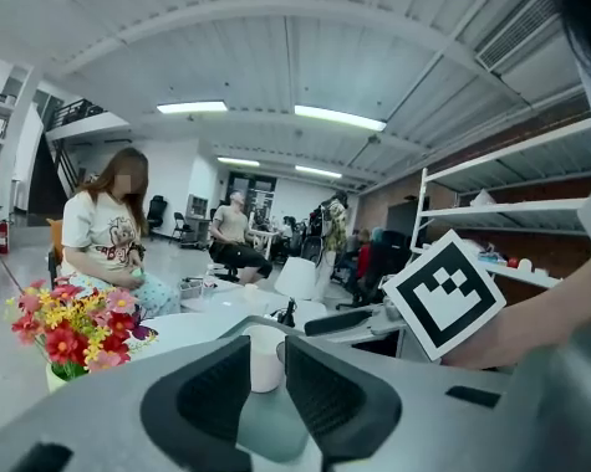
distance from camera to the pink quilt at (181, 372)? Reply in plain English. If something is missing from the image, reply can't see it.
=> can't see it
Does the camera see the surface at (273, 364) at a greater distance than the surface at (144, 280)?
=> Nope.
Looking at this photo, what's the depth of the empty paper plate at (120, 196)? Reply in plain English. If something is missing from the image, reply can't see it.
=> can't see it
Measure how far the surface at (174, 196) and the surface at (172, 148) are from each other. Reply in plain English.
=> The actual distance between the surface at (174, 196) and the surface at (172, 148) is close to 134.2 centimeters.
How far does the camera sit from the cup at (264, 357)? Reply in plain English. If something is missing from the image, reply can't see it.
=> In camera coordinates, the cup at (264, 357) has a depth of 24.7 centimeters.
